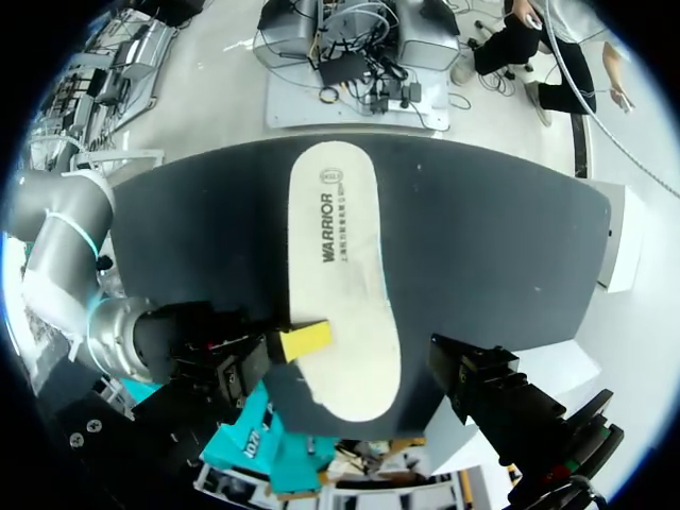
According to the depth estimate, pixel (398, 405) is 402 mm from the camera.
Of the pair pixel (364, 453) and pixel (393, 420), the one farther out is pixel (364, 453).
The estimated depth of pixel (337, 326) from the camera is 167 mm.
